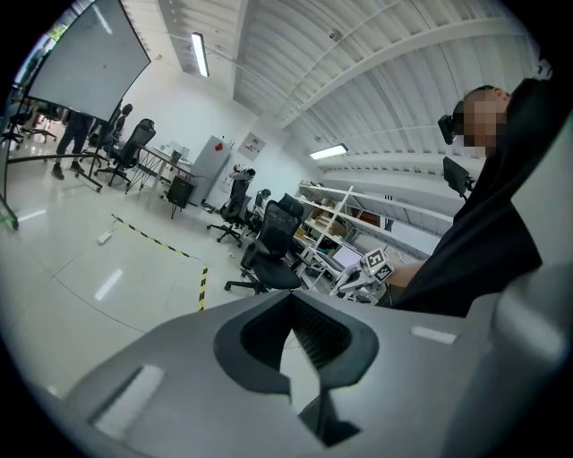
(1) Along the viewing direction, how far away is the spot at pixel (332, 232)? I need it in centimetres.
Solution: 251.7cm
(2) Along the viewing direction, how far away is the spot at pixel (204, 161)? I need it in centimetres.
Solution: 244.7cm
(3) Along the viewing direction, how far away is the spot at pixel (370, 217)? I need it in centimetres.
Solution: 422.3cm
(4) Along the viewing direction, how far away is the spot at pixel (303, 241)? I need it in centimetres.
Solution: 219.9cm
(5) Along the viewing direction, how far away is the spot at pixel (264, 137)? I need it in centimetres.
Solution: 314.6cm
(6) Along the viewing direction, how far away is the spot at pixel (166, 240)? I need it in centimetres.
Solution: 124.4cm
